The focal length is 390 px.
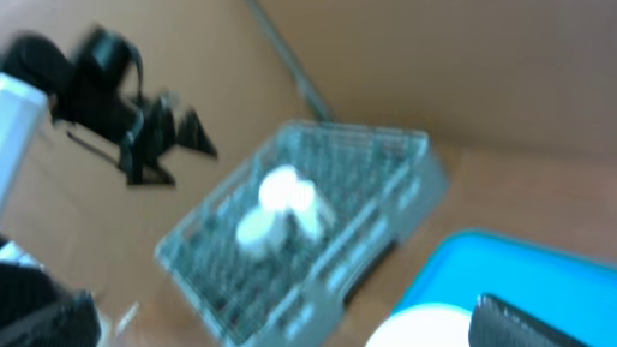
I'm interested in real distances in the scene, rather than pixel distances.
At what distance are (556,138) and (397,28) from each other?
1.045ft

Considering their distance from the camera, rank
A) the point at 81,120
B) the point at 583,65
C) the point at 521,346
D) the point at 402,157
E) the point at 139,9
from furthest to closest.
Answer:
the point at 139,9
the point at 402,157
the point at 583,65
the point at 81,120
the point at 521,346

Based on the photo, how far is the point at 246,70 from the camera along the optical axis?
3.363 feet

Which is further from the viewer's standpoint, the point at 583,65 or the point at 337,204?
the point at 337,204

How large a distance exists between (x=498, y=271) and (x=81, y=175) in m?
0.819

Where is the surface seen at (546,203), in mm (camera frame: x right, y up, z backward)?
(362, -46, -615)

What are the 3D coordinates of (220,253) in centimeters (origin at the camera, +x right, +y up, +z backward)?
(-19.8, -18.0, -86.0)

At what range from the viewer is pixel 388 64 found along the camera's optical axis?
78.6 centimetres

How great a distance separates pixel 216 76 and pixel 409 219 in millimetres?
598

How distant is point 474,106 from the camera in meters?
0.719

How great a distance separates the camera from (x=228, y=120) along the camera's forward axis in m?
1.014

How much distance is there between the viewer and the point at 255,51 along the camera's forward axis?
40.54 inches

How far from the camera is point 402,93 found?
0.821 metres

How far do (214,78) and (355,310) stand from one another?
65.8 cm

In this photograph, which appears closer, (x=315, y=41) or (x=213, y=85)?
(x=315, y=41)

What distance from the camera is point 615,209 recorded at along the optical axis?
55.7cm

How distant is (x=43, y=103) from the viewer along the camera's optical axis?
0.397 m

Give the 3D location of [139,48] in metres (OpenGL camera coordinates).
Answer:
(-0.388, 0.287, -0.865)

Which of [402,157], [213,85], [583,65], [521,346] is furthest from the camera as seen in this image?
[213,85]

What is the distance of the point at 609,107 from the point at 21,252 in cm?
106.7

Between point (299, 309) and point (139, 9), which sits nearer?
point (299, 309)

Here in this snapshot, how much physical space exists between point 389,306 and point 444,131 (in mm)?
397

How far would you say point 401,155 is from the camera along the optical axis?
2.570 ft
